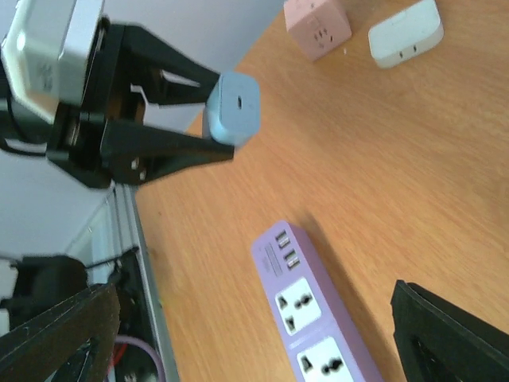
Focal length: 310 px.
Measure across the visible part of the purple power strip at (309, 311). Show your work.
Physical size: about 5.5 cm
Endpoints: (278, 328), (338, 297)
Size in pixels = sqrt((338 - 278)^2 + (328 - 297)^2) = 68 px
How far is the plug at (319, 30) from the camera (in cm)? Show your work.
Physical size: about 7.6 cm
Endpoints: (287, 30), (351, 30)
Size in pixels = 351 - 287 = 64 px
Depth = focal length * physical size / size in pixels = 310 * 7.6 / 64 = 36.8 cm
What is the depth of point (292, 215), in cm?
32.8
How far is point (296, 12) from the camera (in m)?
0.368
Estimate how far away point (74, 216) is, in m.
0.665
